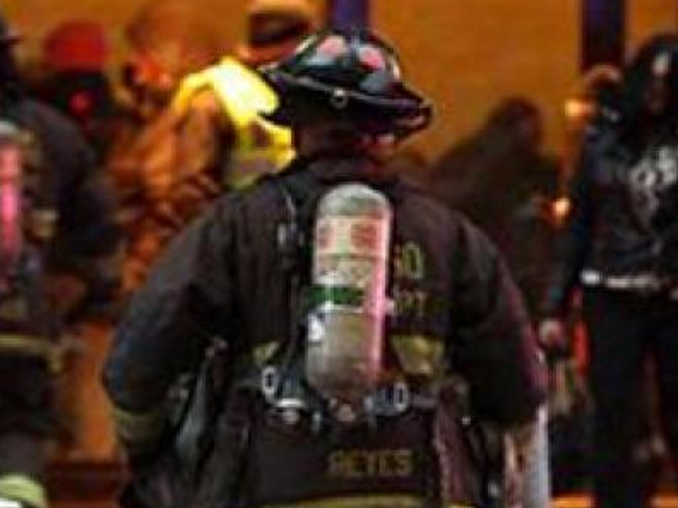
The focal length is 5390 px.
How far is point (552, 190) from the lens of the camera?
2137 cm

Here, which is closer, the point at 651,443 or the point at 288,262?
the point at 288,262

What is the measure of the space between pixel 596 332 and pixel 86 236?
250 cm

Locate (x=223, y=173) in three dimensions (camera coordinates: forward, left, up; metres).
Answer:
(18.84, 0.40, 0.28)

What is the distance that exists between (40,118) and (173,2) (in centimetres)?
450

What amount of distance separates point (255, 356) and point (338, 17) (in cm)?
948

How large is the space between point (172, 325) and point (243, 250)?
233 mm

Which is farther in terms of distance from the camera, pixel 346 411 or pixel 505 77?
pixel 505 77

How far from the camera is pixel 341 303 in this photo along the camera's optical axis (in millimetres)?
11337

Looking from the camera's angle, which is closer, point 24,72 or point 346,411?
point 346,411

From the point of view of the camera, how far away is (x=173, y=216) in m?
19.7

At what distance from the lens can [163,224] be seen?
65.9ft

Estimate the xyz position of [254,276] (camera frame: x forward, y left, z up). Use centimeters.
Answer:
(1161, 18, -5)

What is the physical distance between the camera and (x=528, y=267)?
21492 millimetres

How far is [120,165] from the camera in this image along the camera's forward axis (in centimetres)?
2104

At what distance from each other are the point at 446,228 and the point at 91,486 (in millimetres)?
10194

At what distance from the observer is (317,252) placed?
1141 cm

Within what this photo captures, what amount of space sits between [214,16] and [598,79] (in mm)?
1519

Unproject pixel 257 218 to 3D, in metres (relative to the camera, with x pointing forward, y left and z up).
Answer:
(11.65, 0.18, 0.08)

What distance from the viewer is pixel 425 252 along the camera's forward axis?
11.7 m

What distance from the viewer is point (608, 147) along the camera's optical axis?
60.9 feet
